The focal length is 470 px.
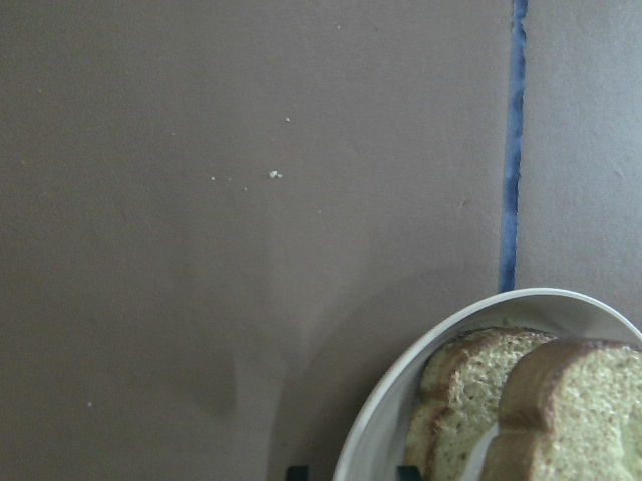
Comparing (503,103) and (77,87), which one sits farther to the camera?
(503,103)

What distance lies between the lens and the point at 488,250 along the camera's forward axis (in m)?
0.234

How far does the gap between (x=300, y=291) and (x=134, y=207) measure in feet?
0.242

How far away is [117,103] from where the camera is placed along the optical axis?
177mm

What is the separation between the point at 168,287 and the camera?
18.1 centimetres

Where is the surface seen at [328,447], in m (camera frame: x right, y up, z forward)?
(0.003, -0.088, 0.200)

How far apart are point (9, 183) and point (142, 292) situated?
0.059m

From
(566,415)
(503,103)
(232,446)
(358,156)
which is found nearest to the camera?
(566,415)

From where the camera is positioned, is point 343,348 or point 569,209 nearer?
point 343,348

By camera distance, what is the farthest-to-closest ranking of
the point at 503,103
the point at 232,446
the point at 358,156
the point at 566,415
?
the point at 503,103, the point at 358,156, the point at 232,446, the point at 566,415

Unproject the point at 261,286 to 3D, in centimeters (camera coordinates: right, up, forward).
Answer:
(-2.5, -1.8, 19.3)

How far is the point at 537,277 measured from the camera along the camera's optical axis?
244 mm

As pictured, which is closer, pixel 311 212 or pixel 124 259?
pixel 124 259

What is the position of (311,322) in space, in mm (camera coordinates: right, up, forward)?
(-4, -34, 200)

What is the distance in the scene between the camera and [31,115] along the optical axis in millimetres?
167

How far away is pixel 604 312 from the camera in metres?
0.225

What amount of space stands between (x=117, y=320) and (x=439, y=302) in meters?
0.141

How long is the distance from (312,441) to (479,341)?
8.3 centimetres

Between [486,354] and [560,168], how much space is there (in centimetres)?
12.1

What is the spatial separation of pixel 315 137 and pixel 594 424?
0.153m

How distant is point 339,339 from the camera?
204mm

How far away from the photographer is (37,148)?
167 mm

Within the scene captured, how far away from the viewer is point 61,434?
166 mm
